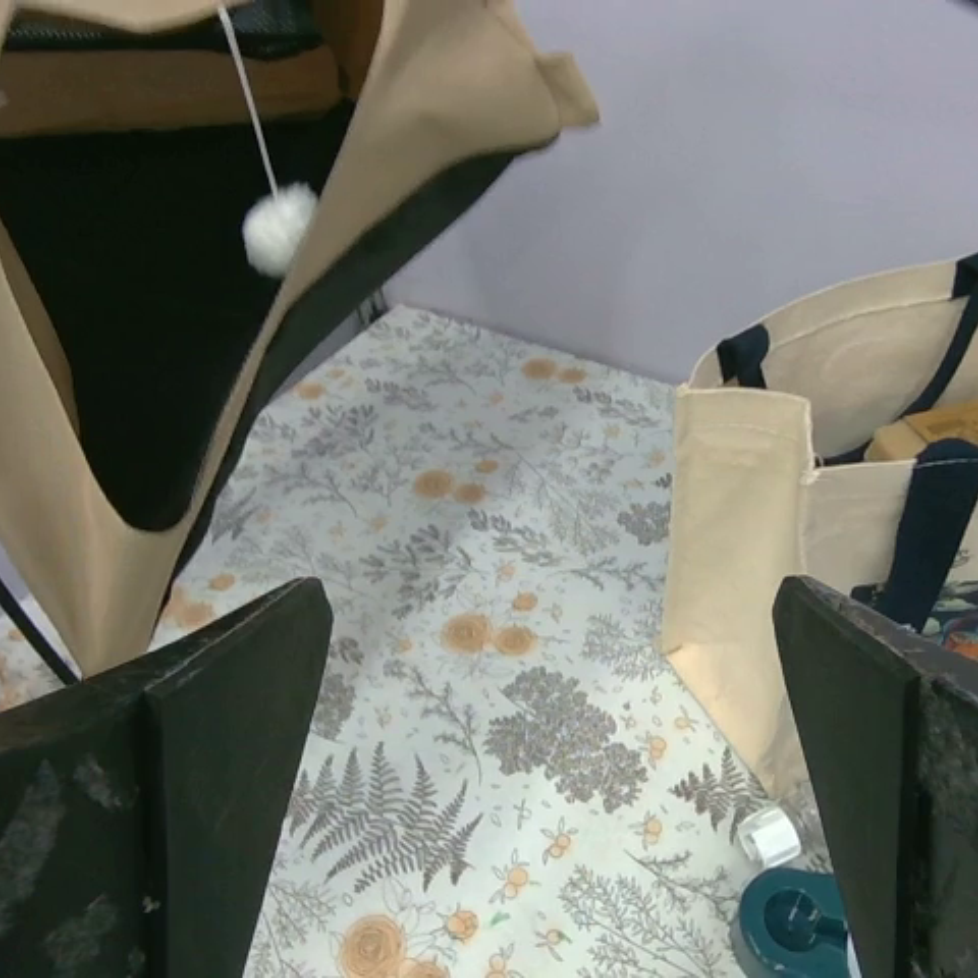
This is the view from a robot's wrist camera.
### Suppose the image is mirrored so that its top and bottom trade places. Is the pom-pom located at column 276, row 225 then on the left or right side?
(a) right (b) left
(b) left

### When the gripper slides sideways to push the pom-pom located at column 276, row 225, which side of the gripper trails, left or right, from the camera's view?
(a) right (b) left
(a) right

